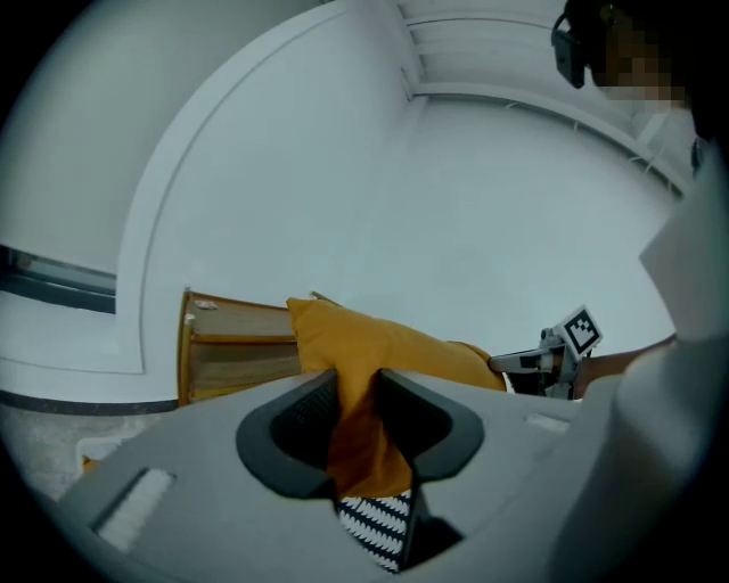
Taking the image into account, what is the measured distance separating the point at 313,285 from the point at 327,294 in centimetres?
14.4

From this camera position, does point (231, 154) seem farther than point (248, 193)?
No

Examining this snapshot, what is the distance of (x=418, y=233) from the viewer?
3.108ft

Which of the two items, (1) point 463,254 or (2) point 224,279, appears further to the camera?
(1) point 463,254

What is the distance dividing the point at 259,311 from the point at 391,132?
155.1 cm

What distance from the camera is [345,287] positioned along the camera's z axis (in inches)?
43.99

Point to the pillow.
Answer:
(387, 341)

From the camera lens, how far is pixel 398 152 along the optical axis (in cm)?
106.9

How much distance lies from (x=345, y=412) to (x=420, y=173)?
1289 mm

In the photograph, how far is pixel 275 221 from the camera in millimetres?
700

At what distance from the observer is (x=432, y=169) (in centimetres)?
95.2

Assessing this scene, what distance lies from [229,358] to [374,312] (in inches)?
31.03

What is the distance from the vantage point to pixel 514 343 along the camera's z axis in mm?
659

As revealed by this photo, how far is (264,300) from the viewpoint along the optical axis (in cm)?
79.7

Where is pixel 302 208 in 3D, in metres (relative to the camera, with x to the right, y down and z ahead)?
(-0.303, -0.409, 0.789)

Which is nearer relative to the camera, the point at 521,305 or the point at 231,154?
the point at 231,154

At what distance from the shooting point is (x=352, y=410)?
10.6cm

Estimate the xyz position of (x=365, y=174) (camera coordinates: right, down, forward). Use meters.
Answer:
(0.014, -0.789, 1.042)
